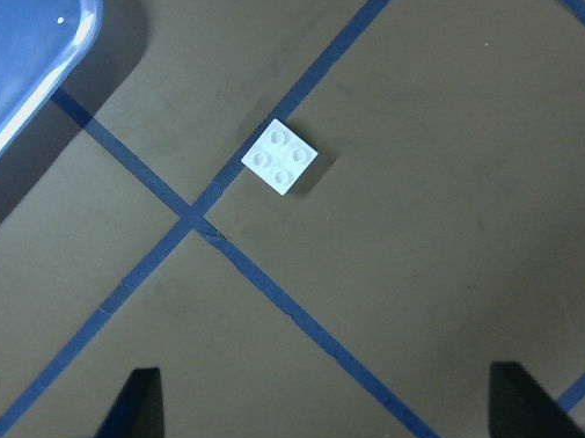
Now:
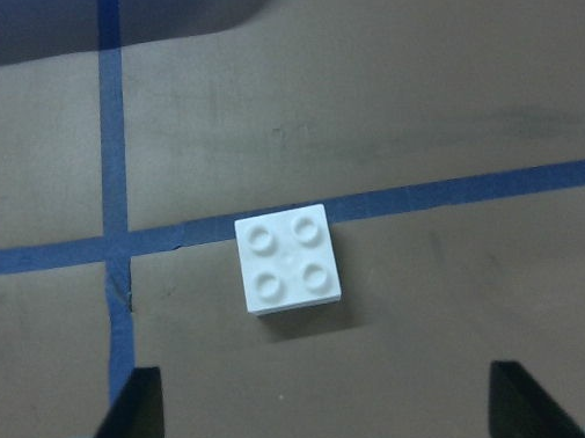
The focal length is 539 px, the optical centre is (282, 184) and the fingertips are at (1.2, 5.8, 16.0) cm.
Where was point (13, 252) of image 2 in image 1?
[144, 261]
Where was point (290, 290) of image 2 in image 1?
[293, 170]
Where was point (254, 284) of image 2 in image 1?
[275, 181]
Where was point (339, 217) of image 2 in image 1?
[286, 113]
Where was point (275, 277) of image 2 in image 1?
[281, 170]
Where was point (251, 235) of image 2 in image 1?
[255, 160]
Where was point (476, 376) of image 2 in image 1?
[407, 135]
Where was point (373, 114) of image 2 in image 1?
[259, 43]
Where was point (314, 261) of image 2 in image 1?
[292, 148]
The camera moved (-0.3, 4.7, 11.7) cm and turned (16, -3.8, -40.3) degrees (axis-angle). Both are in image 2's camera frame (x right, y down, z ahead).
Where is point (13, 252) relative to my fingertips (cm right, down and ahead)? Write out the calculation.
Same point in image 1: (144, 261)
Lens distortion: small
With the camera's turn undone = (144, 261) rotated by (-16, 3.8, 40.3) degrees = (103, 306)
Disparity in x = 103 - 13 = 90 px
Pixels from centre = 103 - 282 = -179 px
Depth = (focal length × move right - pixels from centre × move ahead) / disparity = (539 × (-0.3) - (-179) × 11.7) / 90 = (-161.7 - (-2094.3)) / 90 = 1932.6 / 90 = 21.5 cm
Right of the camera = (x - centre x) × depth / focal length = (13 - 282) × 21.5 / 539 = -10.7 cm
Down from the camera = (y - centre y) × depth / focal length = (252 - 184) × 21.5 / 539 = 2.7 cm
From the fingertips = (right, down, depth) - fingertips = (-10.7, 2.7, 21.5) - (1.2, 5.8, 16.0) = (-11.9, -3.1, 5.5) cm
Between the fingers? no
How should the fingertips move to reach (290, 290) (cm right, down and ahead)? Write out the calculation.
Same point in image 1: (293, 170)
Lens distortion: small
With the camera's turn undone = (293, 170) rotated by (-16, 3.8, 40.3) degrees = (281, 335)
Disparity in y = 335 - 290 = 45 px
Pixels from centre = 335 - 184 = 151 px
Depth = (focal length × move down - pixels from centre × move ahead) / disparity = (539 × 4.7 - 151 × 11.7) / 45 = (2533.3 - 1766.7) / 45 = 766.6 / 45 = 17.0 cm
Right of the camera = (x - centre x) × depth / focal length = (290 - 282) × 17.0 / 539 = 0.3 cm
Down from the camera = (y - centre y) × depth / focal length = (290 - 184) × 17.0 / 539 = 3.3 cm
From the fingertips = (right, down, depth) - fingertips = (0.3, 3.3, 17.0) - (1.2, 5.8, 16.0) = (-0.9, -2.5, 1.0) cm
Between the fingers? no
